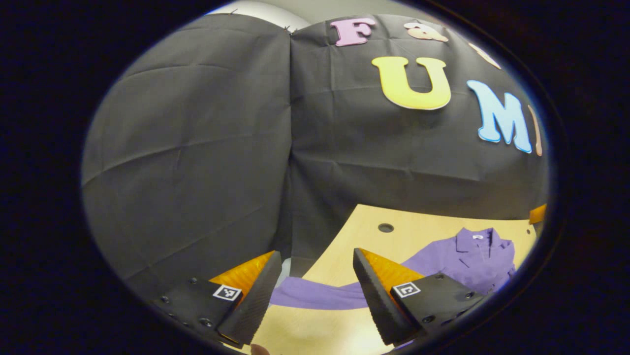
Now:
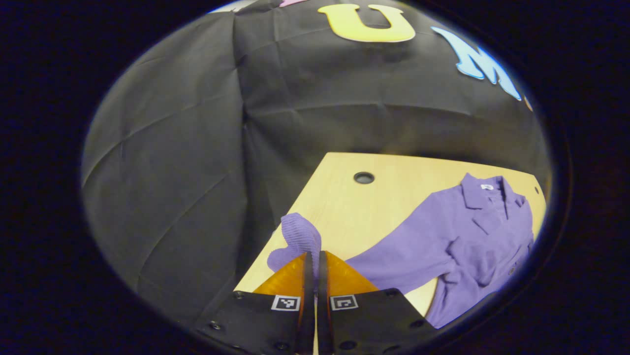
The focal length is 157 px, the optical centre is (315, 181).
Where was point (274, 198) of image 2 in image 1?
[297, 233]
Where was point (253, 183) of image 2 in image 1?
[283, 216]
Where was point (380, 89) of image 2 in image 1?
[409, 157]
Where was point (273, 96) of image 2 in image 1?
[321, 146]
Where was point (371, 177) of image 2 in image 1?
[391, 228]
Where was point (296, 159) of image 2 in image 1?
[328, 203]
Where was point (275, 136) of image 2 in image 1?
[314, 180]
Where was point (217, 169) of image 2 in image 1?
[259, 198]
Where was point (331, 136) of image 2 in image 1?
[362, 192]
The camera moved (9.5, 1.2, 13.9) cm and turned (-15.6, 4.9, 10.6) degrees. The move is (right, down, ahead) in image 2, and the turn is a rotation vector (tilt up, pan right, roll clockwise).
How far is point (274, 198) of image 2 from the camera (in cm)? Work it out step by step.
Match in image 1: (297, 233)
Lens distortion: too large to triangulate
Estimated depth ~ 101.3 cm
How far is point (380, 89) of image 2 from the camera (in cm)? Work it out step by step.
Match in image 1: (409, 157)
Lens distortion: too large to triangulate
Estimated depth ~ 41.5 cm
